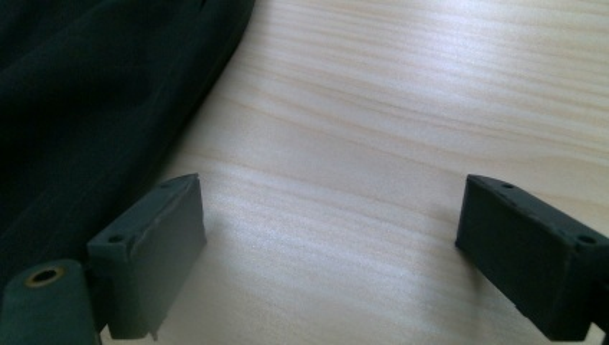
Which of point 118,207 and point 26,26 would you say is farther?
point 26,26

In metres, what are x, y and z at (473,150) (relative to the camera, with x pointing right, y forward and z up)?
(0.067, 0.122, 0.009)

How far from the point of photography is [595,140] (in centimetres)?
12.5

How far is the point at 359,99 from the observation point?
13.4cm

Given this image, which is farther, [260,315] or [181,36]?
[181,36]

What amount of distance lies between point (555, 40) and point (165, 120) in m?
0.18

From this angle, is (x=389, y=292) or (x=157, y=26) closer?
(x=389, y=292)

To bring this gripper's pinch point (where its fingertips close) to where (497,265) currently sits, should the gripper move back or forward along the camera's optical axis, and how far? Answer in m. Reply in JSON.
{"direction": "back", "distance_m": 0.036}

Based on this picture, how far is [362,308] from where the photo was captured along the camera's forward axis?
9.5cm

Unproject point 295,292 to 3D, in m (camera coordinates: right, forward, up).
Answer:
(-0.003, 0.097, -0.037)

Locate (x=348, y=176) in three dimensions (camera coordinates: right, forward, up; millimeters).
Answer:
(16, 116, -1)

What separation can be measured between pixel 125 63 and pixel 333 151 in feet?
0.30

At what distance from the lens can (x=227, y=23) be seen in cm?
13.5

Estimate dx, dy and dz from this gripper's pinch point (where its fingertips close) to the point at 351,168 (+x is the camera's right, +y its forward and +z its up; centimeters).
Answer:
(0.9, 0.5, 0.8)

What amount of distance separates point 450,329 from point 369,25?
0.450ft

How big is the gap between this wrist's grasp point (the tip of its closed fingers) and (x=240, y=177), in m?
0.03

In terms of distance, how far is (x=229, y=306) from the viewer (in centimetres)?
9.4

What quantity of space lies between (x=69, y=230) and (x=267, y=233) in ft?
0.19

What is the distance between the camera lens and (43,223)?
0.09 metres

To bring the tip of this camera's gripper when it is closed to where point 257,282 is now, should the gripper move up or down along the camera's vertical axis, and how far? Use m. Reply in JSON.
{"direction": "down", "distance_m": 0.028}

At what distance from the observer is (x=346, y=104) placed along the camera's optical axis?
133 mm

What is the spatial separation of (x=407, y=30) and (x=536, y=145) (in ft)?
0.26

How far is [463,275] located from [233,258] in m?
0.07

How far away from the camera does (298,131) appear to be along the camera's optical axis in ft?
0.41

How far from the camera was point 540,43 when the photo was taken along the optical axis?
5.97 inches
